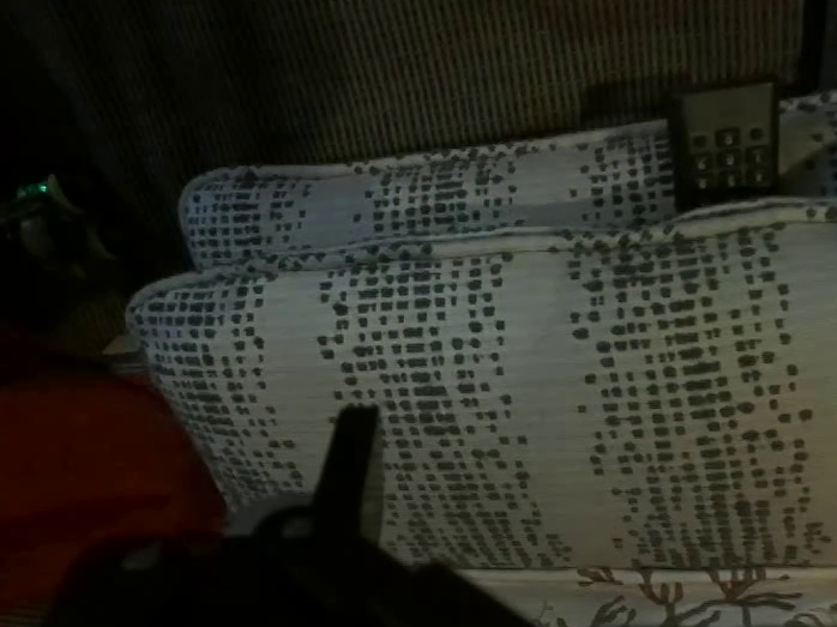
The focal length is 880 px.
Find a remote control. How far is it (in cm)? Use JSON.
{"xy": [720, 115], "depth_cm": 40.0}
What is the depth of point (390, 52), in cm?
48.8
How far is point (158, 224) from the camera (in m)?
0.567
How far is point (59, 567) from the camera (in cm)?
58.2
